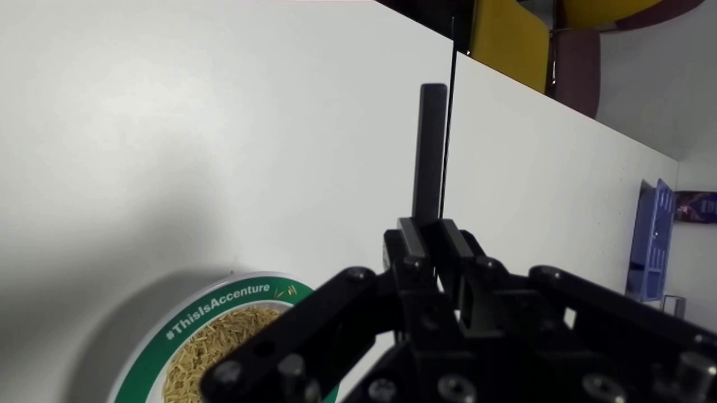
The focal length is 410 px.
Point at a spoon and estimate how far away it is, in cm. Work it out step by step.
Location: (430, 154)
Endpoints: (425, 223), (435, 83)
Span in pixels = √((435 - 425)² + (223 - 83)²) = 140 px
True span ≈ 5.5 cm
Depth = focal length · true span / span in pixels = 410 · 5.5 / 140 = 16.1 cm
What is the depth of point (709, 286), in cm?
130.2
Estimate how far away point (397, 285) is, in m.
0.12
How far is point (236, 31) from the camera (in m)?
0.29
